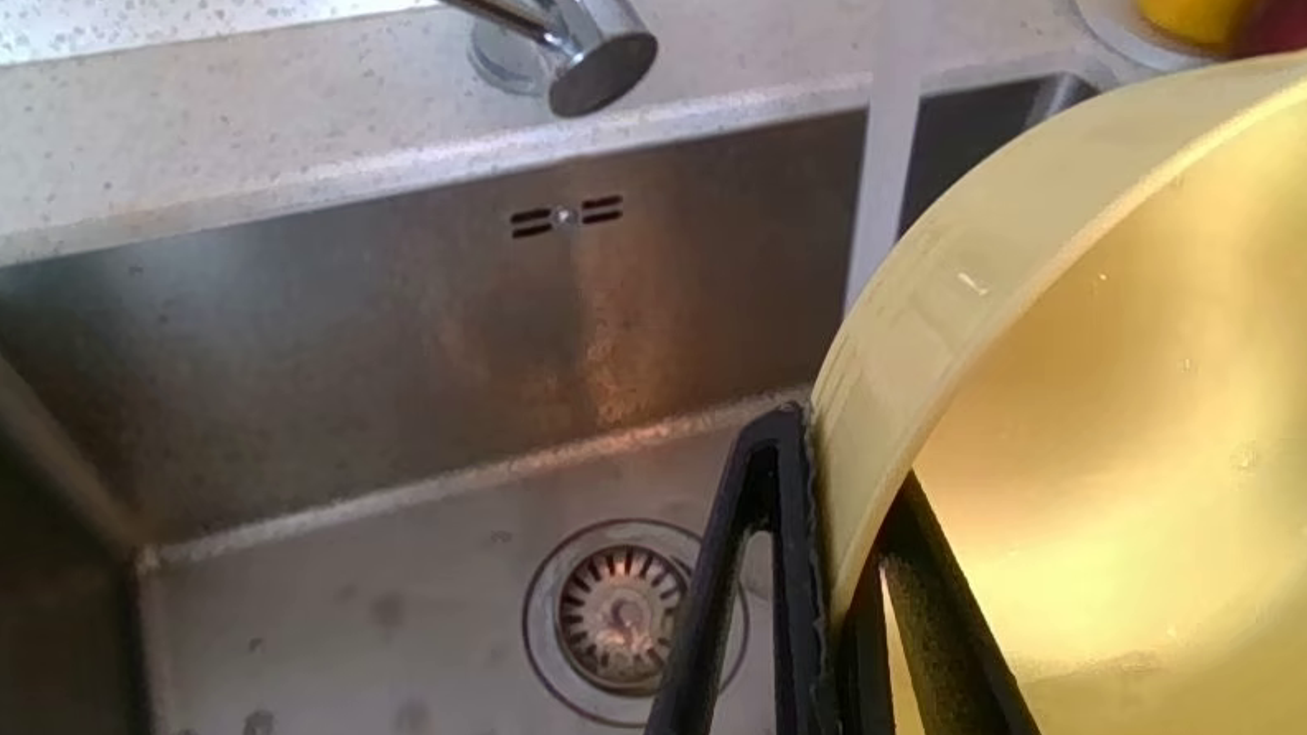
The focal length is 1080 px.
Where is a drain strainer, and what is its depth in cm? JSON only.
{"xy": [610, 582], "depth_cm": 54.5}
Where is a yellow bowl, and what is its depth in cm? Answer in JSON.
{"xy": [1269, 612], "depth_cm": 18.2}
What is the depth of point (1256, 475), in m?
0.181
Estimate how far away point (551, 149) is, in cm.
41.5
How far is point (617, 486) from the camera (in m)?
0.567
